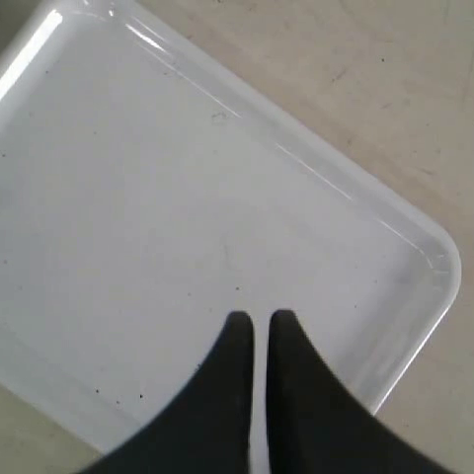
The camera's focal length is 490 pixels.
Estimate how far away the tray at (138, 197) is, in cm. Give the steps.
Physical size ≈ 20.0 cm
Opposite edges: (54, 419), (279, 108)
Apparent size = √((279 − 54)² + (419 − 108)²) = 384 px
Depth = focal length × physical size / apparent size = 490 × 20.0 / 384 = 25.5 cm
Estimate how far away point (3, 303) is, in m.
0.26
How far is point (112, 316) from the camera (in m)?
0.26
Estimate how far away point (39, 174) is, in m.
0.25
